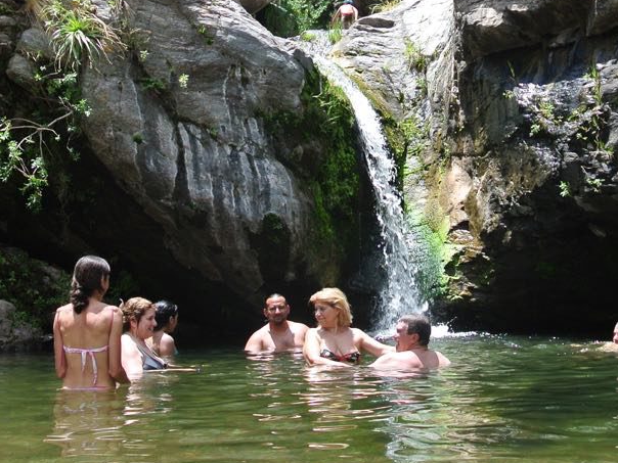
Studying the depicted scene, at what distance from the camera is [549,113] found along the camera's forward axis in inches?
546

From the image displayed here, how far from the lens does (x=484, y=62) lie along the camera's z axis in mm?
15406

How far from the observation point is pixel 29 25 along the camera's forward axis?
532 inches

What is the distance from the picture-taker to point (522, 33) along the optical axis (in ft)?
48.5

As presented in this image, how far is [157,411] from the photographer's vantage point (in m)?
7.42

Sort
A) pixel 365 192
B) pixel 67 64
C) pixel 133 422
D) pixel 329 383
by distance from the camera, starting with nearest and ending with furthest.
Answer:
pixel 133 422 < pixel 329 383 < pixel 67 64 < pixel 365 192

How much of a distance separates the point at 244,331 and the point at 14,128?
4.63 metres

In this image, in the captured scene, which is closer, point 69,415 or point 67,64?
point 69,415

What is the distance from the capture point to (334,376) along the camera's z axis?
9.34 meters

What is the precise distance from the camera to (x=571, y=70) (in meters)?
14.1

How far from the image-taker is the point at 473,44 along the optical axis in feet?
50.3

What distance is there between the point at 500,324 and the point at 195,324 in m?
4.56

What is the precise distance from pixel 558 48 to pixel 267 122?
13.8 feet

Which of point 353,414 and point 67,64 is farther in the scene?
point 67,64

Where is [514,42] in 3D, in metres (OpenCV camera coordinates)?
(2.97, -2.73, 14.95)

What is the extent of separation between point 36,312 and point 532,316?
23.2ft

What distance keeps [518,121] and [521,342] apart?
3061 millimetres

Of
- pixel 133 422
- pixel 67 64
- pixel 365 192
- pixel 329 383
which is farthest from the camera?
pixel 365 192

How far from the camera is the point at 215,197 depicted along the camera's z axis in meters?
14.1

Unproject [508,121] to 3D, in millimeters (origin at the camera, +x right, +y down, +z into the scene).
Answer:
(2804, -1554, 14643)

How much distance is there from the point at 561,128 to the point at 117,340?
25.0 feet

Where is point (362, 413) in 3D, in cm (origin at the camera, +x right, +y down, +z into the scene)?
(36, 120, 709)

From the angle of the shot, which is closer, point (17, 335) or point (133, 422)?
point (133, 422)
